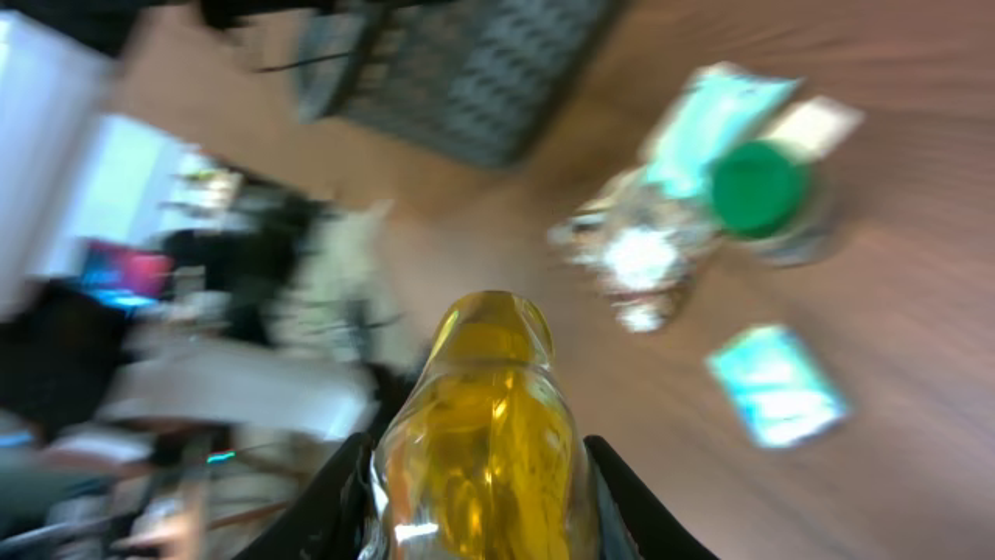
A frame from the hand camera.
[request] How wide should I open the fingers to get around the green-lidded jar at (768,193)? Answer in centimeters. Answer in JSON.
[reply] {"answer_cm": 6.0}
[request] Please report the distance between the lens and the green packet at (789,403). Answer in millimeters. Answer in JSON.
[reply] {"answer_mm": 327}
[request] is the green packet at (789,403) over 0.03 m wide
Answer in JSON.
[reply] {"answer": true}
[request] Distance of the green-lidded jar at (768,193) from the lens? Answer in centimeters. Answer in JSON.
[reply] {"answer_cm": 32.0}
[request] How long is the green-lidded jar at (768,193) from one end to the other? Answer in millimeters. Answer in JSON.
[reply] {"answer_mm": 90}
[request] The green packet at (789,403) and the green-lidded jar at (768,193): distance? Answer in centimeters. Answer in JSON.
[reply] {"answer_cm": 13.7}
